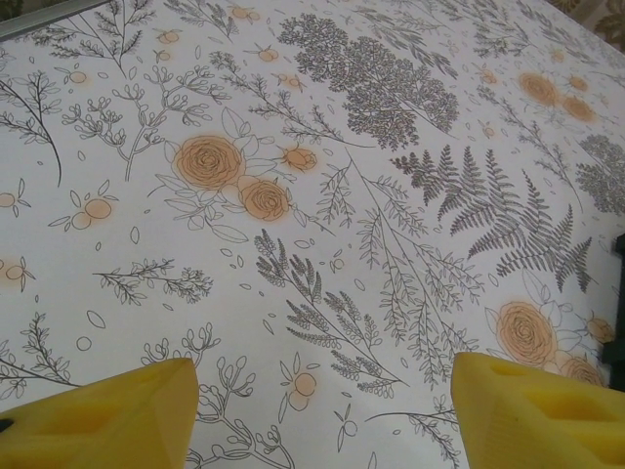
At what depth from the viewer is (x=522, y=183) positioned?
0.930 feet

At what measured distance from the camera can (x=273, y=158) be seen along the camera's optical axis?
9.38 inches

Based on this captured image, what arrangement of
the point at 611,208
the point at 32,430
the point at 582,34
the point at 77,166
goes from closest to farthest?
the point at 32,430 < the point at 77,166 < the point at 611,208 < the point at 582,34

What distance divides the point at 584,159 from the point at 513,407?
327 mm

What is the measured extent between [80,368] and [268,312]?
0.09 metres

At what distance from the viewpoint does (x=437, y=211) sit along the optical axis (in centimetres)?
25.1

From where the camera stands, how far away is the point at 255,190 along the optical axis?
0.739ft

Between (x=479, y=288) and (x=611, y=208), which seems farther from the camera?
(x=611, y=208)

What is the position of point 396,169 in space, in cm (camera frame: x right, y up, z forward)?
(5.5, 4.5, 25.9)

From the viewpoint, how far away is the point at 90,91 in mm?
228

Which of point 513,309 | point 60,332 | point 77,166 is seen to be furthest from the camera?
point 513,309

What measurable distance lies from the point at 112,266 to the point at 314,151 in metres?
0.14

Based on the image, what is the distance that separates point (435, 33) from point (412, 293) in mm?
254

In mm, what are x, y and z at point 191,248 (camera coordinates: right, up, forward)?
(-65, -7, 201)

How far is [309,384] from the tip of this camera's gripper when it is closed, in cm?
9.9

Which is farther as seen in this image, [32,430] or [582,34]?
[582,34]

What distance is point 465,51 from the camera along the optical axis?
34.2 centimetres

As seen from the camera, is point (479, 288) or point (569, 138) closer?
point (479, 288)

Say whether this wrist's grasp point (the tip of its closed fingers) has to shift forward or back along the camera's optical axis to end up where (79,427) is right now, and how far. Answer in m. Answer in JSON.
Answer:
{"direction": "back", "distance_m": 0.021}

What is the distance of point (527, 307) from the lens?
235 millimetres

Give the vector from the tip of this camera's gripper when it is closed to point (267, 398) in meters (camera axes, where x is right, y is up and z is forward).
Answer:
(-0.025, -0.042, 0.084)

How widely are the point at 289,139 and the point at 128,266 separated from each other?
0.12 m

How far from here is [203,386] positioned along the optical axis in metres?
0.17

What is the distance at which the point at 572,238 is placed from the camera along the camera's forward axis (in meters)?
0.27

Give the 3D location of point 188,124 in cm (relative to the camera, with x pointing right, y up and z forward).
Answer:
(-7.9, 6.8, 23.5)

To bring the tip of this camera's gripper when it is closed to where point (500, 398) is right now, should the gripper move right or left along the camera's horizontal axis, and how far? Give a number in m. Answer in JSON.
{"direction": "right", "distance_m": 0.032}

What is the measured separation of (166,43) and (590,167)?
1.123 ft
